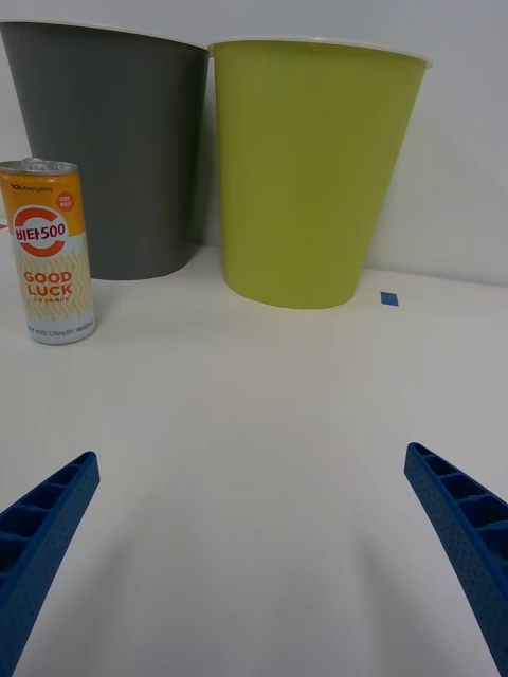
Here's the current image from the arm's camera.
Quick one: depth of the gray bin near <115, 153> (mm)? Leave out the unit. -> 387
Tell me the distance from the viewpoint to the light green bin near <309, 170>. Use mm. Leave out the unit. -> 359
How much distance lies between the light green bin near <309, 170> and the gray bin near <115, 153>, point to point (mm)? Leave out the unit. -> 182
I want the one farther from the camera, the point at <471, 156> or the point at <392, 416>. -> point at <471, 156>
From the camera, how far is the point at <209, 598> (mm)? Leave out the unit. -> 175
Tell me which of the point at <430, 77> and the point at <101, 493> is more distant from the lens. -> point at <430, 77>
Say whether the point at <216, 199> sits closer to the lens than the point at <213, 437> does. Return a boolean. -> false
Judging from the image, how far is the point at <392, 416> from the point at <209, 598> (mm)? Leave out the unit. -> 176
